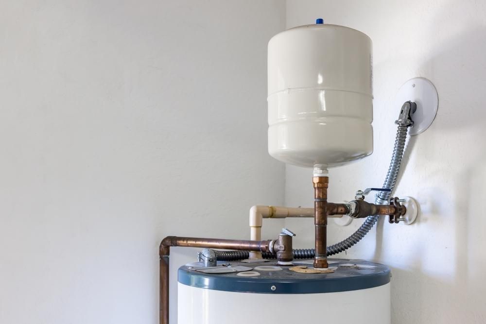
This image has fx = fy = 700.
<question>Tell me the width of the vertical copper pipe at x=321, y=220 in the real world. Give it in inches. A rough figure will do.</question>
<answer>1</answer>
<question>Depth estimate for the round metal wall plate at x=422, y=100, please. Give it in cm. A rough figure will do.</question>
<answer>175</answer>
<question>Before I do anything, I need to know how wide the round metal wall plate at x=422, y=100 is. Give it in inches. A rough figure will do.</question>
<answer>5</answer>
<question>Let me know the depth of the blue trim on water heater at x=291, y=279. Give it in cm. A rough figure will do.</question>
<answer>146</answer>
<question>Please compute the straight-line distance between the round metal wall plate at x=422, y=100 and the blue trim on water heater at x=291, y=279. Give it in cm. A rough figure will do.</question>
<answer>60</answer>
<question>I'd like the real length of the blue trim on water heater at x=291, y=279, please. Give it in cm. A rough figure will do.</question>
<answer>45</answer>
